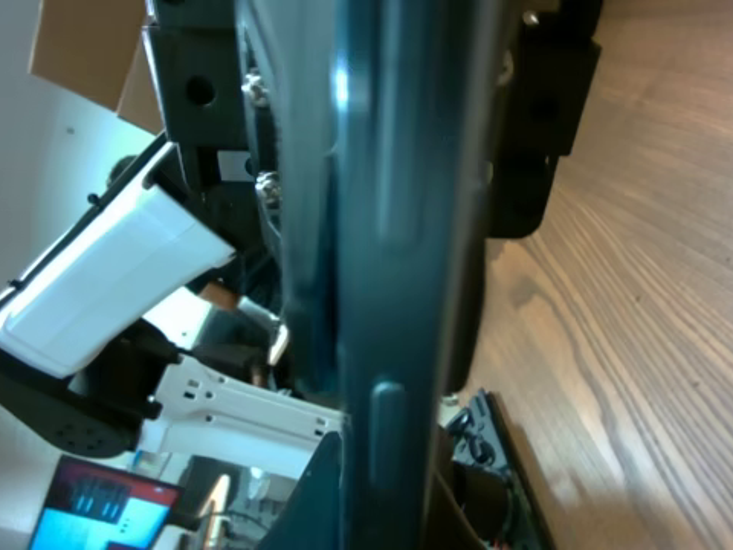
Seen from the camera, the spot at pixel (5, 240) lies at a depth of 2.44 meters.
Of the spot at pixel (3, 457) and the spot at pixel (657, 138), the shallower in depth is the spot at pixel (657, 138).
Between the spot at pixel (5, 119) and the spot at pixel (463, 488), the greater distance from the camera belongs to the spot at pixel (5, 119).
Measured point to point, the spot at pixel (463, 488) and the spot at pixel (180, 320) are 2.79 meters apart.
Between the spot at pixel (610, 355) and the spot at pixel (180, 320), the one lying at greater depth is the spot at pixel (180, 320).
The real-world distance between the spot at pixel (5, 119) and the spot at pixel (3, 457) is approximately 1.98 meters.
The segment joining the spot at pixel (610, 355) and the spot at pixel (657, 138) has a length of 0.25 meters.
